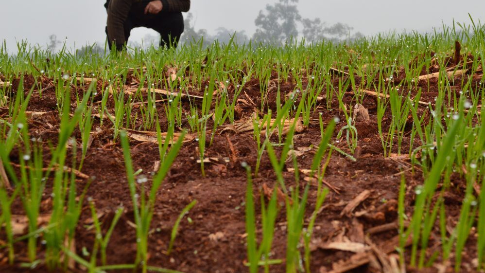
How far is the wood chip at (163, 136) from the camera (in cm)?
209.2
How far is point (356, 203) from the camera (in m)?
1.39
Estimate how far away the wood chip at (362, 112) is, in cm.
241.6
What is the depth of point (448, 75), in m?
3.32
